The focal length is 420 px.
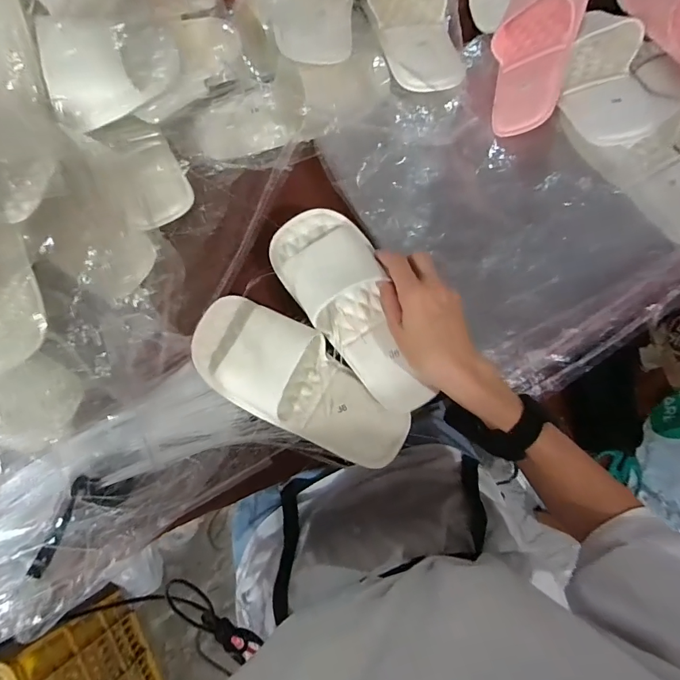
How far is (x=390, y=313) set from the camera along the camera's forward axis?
0.39 m

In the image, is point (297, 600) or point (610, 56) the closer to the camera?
point (297, 600)

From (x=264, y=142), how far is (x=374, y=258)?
8.71 inches

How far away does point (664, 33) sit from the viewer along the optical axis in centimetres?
47.0

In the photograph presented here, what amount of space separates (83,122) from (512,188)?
46.9 cm

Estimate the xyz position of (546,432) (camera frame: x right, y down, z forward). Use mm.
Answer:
(183, 82, 371)

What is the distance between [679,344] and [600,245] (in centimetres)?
45.3

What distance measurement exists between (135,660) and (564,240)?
1314 millimetres

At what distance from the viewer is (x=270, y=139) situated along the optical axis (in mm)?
510

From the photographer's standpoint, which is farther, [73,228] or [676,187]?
[676,187]

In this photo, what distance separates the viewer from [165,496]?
1.335 ft

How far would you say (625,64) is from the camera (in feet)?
1.64

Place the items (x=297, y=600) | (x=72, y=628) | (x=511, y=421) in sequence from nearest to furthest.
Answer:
(x=511, y=421), (x=297, y=600), (x=72, y=628)

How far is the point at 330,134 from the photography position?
18.85 inches

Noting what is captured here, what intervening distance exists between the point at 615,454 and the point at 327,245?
666 millimetres

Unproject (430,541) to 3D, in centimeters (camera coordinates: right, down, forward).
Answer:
(10.1, 22.5, 46.6)

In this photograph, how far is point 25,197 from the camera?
1.279 feet

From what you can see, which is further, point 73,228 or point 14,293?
point 73,228

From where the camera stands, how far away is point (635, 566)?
0.31 metres

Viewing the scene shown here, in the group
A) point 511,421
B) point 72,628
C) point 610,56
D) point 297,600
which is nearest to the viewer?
point 511,421

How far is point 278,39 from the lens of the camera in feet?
1.56

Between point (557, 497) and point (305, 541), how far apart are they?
11.61 inches

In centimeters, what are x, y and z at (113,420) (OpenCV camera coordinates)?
(-21.8, 7.8, 40.2)
